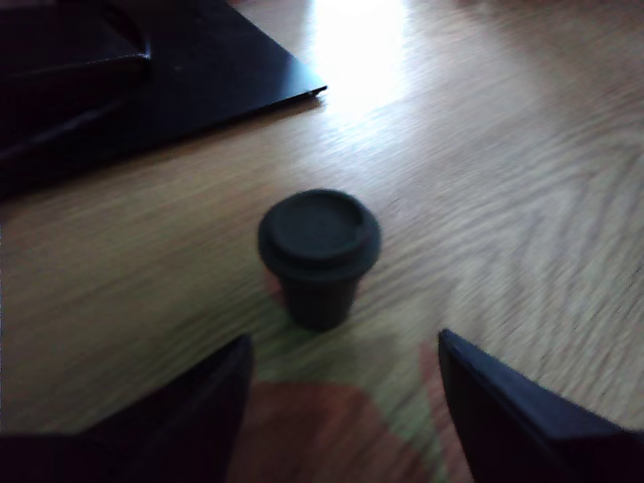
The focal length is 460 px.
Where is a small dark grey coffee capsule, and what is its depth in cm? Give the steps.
Location: (319, 253)
Edge pixels: (276, 279), (379, 228)
Span in the image = sqrt((379 - 276)**2 + (279 - 228)**2) = 115 px
True span ~ 3.3 cm
Distance from the camera = focal length * true span / span in the image = 460 * 3.3 / 115 = 13.2 cm
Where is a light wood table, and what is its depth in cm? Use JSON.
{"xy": [503, 181], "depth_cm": 21.0}
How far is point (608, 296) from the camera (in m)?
0.167
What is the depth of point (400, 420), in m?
0.134
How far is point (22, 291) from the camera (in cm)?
15.9
